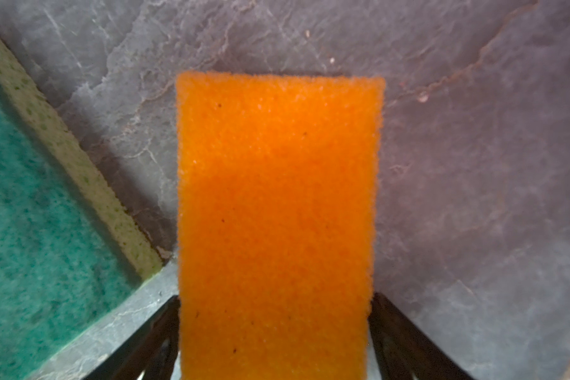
Q1. A box must be placed so both the orange sponge at (278, 148) and the green sponge at (63, 256) are to its left in the image. Which one should it sit just beside, the orange sponge at (278, 148) or the green sponge at (63, 256)?
A1. the orange sponge

Q2. After a pan to centre the green sponge at (63, 256) that goes twice as far as needed, on which side of centre does the green sponge at (63, 256) end up, right or left?
A2. right

